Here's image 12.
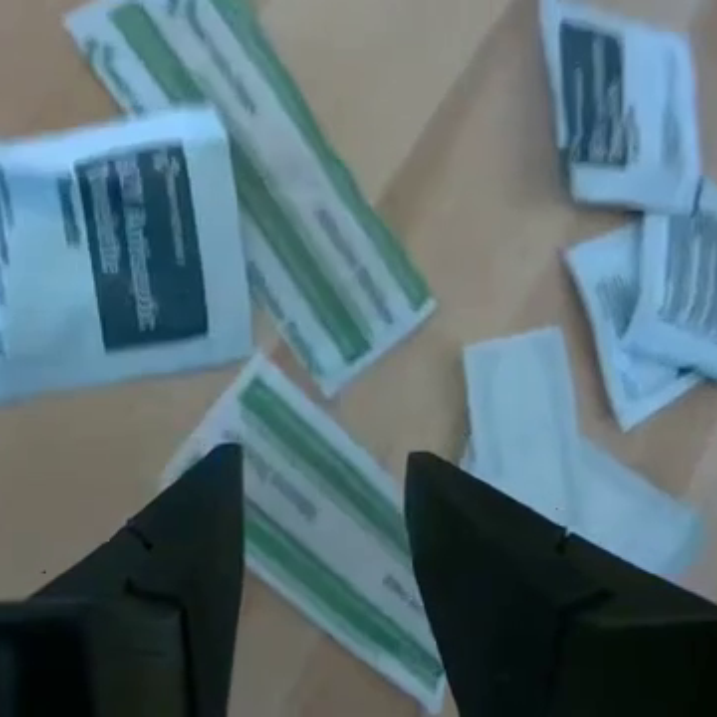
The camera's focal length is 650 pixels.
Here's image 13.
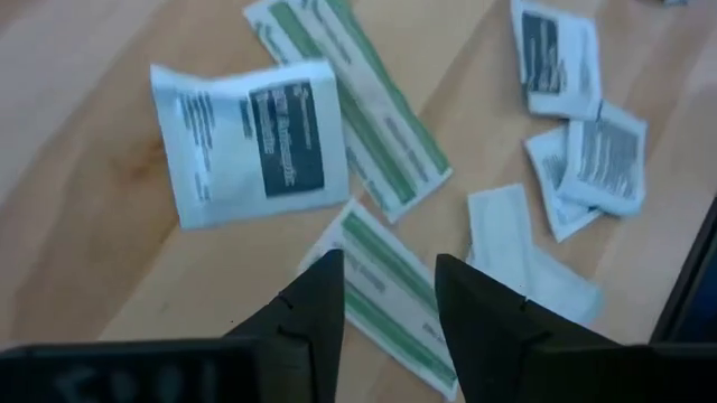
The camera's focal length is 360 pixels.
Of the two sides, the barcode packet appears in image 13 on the right.
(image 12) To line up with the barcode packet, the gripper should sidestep right.
